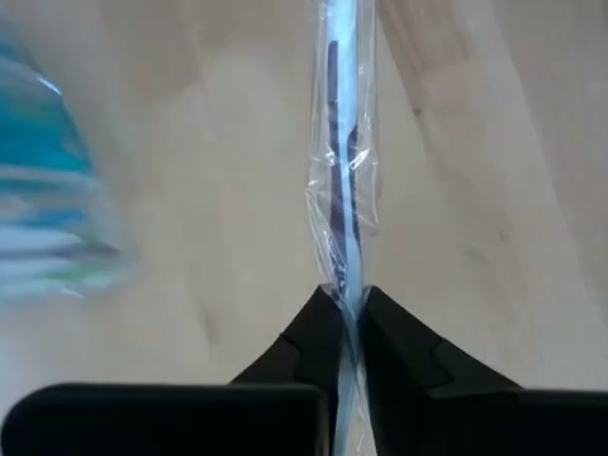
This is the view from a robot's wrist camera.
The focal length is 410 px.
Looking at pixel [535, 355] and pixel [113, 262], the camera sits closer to pixel [535, 355].
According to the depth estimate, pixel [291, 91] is 20.4 centimetres from the camera.
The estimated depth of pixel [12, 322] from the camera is 25.0 centimetres.
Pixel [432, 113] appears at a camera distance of 19.1 centimetres.
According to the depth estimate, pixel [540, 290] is 18.5 centimetres from the camera.
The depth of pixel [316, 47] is 20.0 centimetres.
